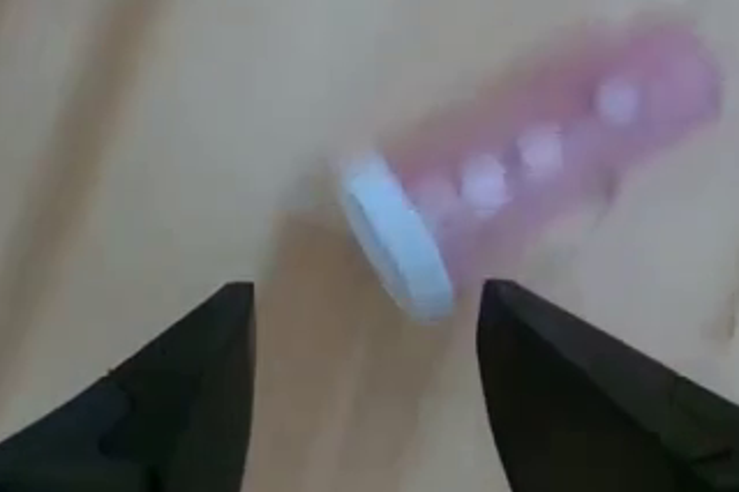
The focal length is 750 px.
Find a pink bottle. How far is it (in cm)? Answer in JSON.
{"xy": [513, 158], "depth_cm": 13.9}
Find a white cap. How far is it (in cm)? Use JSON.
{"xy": [396, 239], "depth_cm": 12.3}
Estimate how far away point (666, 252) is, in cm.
14.2
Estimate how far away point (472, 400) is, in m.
0.14
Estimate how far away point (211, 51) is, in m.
0.14
